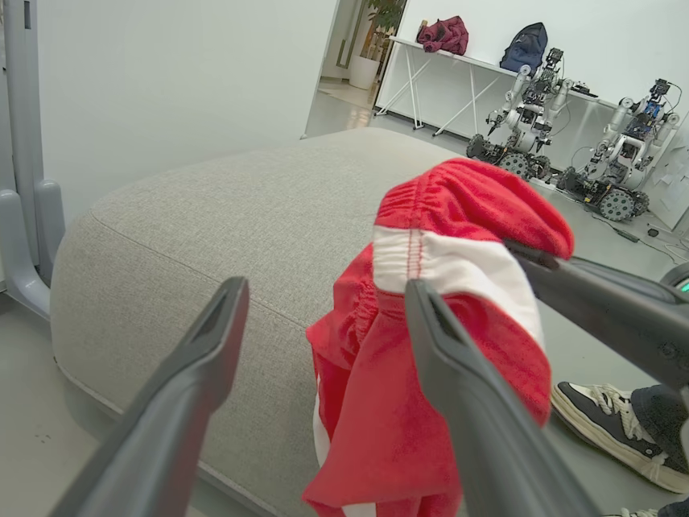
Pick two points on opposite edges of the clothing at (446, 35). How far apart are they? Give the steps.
True size: about 43.5 cm
Opposite edges: (418, 35), (468, 35)
Size in pixels = 468 - 418 = 50 px
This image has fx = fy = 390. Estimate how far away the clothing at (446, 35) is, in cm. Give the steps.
Depth = focal length * true size / size in pixels = 390 * 43.5 / 50 = 339.3 cm
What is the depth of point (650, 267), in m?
2.070
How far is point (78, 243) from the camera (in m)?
0.437
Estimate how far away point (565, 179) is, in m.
3.093
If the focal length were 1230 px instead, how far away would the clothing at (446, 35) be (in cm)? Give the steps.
Depth = focal length * true size / size in pixels = 1230 * 43.5 / 50 = 1070.1 cm
